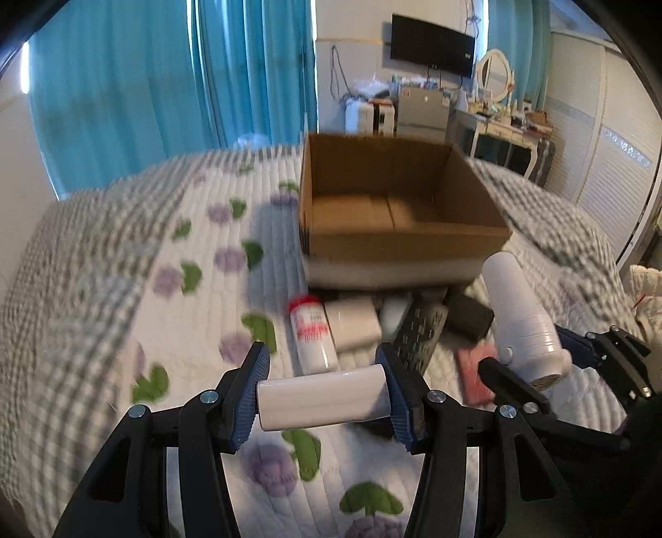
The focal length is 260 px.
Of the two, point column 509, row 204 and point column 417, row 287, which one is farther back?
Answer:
Point column 509, row 204.
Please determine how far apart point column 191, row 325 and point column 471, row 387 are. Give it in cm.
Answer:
28.8 cm.
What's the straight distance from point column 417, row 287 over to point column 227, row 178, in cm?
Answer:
36.1 cm.
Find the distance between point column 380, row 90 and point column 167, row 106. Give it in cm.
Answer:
137.1 cm.
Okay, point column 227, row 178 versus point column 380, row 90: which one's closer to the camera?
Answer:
Point column 227, row 178.
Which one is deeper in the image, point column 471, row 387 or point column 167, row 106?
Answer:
Point column 167, row 106.
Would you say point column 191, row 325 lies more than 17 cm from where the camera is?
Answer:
Yes.
